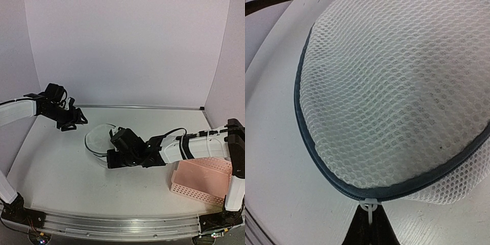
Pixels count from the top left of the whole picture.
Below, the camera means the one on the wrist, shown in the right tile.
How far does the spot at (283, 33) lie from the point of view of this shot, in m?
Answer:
Roughly 0.386 meters
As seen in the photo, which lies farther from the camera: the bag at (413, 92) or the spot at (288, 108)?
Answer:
The spot at (288, 108)
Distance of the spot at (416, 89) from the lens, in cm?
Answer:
Roughly 9.5 centimeters
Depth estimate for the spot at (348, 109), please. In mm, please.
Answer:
Roughly 105 millimeters
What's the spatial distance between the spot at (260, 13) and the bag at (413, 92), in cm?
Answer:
Roughly 54.5 centimeters
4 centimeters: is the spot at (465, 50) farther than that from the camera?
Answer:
Yes
